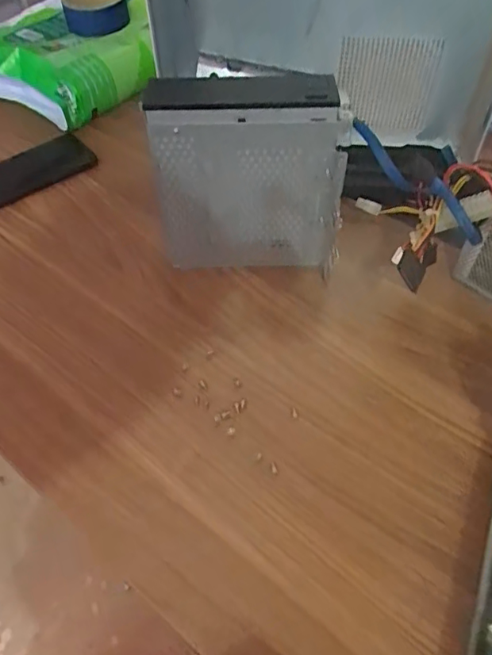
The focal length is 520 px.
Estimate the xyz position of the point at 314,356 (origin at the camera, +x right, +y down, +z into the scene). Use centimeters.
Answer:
(5.9, 2.5, 44.4)

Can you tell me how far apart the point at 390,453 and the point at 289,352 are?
116mm

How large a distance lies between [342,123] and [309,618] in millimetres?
351

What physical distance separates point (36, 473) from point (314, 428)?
0.211 metres

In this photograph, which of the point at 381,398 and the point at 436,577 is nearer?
the point at 436,577

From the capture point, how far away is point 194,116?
1.261ft

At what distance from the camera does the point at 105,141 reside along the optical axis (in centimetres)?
62.5

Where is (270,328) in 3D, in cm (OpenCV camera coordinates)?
(2.2, 0.1, 45.9)

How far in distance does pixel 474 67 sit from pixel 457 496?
45.9 cm

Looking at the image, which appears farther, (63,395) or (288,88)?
(63,395)

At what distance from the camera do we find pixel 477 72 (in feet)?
1.852

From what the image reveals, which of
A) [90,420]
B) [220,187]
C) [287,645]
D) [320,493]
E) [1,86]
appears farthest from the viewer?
[1,86]

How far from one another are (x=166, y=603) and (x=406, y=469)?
19.1 centimetres

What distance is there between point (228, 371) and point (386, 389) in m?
0.132

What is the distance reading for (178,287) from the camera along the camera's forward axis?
490 millimetres

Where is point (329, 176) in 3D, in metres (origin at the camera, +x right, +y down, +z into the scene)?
(0.070, -0.127, 0.432)

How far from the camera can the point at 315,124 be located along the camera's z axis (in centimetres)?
40.0

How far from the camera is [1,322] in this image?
0.470 meters

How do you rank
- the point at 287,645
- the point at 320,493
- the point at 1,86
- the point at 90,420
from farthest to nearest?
the point at 1,86 > the point at 90,420 > the point at 320,493 > the point at 287,645

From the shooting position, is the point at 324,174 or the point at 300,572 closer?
the point at 300,572

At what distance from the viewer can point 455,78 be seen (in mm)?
572

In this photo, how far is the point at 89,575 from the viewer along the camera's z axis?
1.015 metres

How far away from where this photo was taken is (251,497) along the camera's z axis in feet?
1.197
